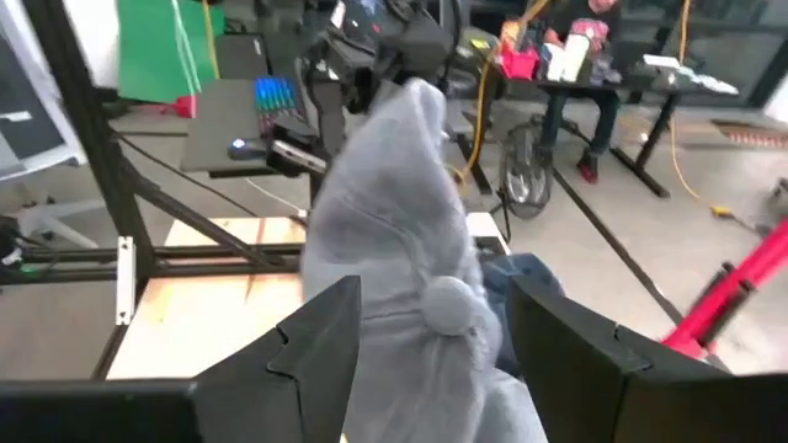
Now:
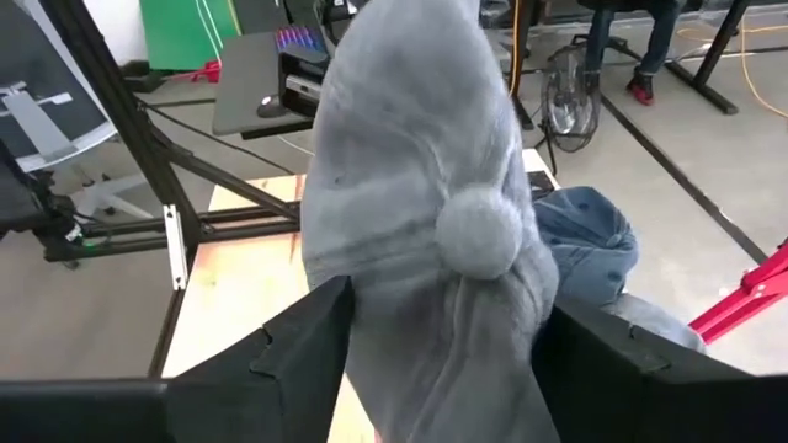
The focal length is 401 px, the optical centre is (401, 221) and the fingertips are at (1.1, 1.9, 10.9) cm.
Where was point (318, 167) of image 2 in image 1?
[318, 243]
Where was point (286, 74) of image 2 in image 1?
[273, 138]
